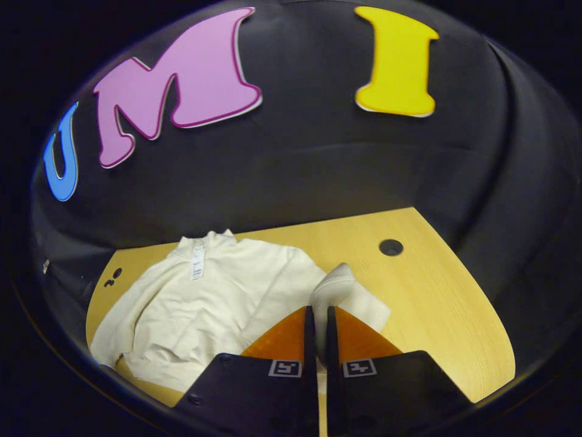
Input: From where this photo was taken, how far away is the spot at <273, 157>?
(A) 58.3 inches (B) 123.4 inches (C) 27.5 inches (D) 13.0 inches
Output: (D) 13.0 inches
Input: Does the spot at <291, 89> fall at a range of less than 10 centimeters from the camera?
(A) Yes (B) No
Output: (B) No
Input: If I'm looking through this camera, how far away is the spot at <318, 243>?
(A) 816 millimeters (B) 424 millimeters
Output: (B) 424 millimeters
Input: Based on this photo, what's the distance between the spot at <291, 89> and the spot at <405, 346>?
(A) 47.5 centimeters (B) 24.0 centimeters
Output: (A) 47.5 centimeters
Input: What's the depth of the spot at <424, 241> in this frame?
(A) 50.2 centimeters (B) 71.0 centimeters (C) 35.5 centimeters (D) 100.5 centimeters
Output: (C) 35.5 centimeters
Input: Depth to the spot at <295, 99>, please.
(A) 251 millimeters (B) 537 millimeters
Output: (A) 251 millimeters
